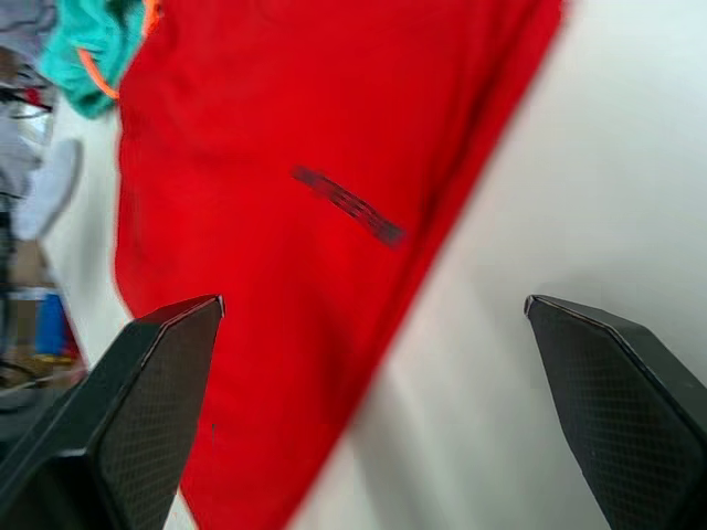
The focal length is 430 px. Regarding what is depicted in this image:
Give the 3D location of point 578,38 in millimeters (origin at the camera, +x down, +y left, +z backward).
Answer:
(-53, -53, -101)

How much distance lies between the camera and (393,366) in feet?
0.419

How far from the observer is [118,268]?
29.1cm

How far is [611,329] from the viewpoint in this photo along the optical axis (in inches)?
2.75

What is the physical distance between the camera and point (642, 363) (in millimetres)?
63

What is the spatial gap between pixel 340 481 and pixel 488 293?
0.252 feet

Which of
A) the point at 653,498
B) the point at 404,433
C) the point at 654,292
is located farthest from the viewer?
the point at 404,433

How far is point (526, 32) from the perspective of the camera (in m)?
0.107

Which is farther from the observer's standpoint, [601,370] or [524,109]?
[524,109]

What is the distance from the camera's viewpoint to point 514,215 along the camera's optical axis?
4.21 inches

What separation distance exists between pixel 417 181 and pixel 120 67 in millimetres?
352

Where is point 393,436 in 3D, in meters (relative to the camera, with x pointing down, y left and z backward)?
(0.050, -0.012, -0.124)

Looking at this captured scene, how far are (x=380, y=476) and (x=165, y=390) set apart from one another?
7.9 centimetres

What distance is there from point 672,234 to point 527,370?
0.041 meters

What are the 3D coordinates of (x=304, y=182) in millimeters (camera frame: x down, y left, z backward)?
(-28, 17, -154)

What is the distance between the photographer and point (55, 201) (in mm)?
496

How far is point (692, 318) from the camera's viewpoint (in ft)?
0.266

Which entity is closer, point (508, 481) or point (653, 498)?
point (653, 498)

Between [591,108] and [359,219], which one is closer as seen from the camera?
[591,108]

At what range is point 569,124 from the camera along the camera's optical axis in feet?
0.330

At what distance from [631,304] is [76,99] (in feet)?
1.671

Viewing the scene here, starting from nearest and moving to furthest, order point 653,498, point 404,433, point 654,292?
1. point 653,498
2. point 654,292
3. point 404,433

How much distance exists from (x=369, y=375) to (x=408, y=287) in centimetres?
3.0
